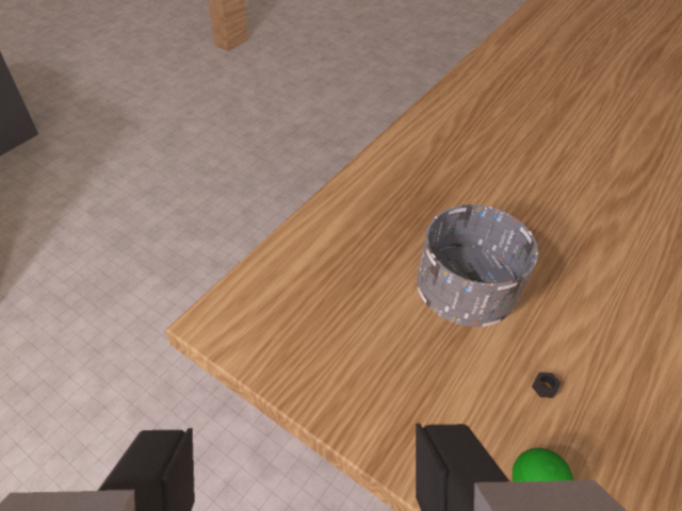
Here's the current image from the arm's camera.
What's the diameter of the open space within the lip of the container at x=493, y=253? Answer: 9.8 centimetres.
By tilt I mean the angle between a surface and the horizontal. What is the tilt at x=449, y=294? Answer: 90°.
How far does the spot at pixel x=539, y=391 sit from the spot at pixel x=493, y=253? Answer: 15.7 centimetres.
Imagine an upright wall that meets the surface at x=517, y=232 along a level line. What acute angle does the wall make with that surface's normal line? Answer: 90°.
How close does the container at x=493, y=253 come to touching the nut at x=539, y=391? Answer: 6.2 centimetres.
